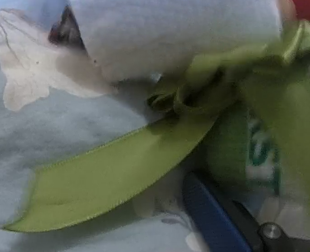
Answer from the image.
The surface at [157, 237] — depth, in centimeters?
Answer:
9.5 cm.
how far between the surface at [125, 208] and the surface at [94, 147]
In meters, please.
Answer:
0.026 m.
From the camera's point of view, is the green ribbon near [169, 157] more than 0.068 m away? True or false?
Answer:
True.
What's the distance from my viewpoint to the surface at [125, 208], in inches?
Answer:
3.8 in.
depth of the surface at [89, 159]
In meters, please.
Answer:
0.093 m.
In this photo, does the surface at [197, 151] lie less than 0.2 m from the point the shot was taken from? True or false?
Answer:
True.
